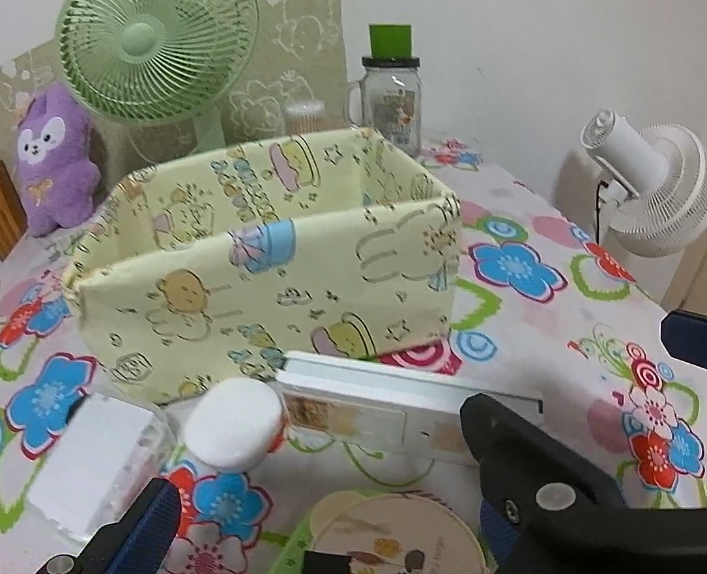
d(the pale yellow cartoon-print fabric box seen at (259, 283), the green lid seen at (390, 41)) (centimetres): 40.5
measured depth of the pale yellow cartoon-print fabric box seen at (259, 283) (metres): 0.178
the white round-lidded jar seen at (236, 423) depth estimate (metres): 0.183
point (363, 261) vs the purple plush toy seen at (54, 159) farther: purple plush toy seen at (54, 159)
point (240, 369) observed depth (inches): 8.2
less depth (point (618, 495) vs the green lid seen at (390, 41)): point (618, 495)
